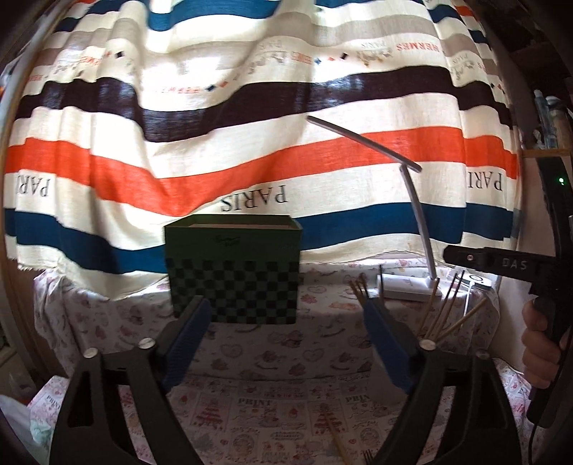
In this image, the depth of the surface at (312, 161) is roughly 15.5 inches.
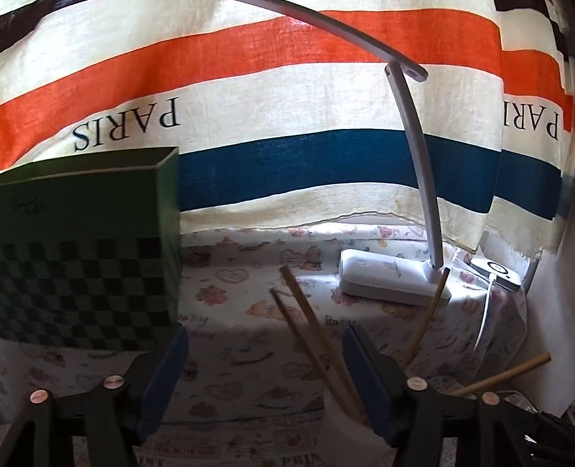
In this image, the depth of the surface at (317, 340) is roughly 9.1 inches.
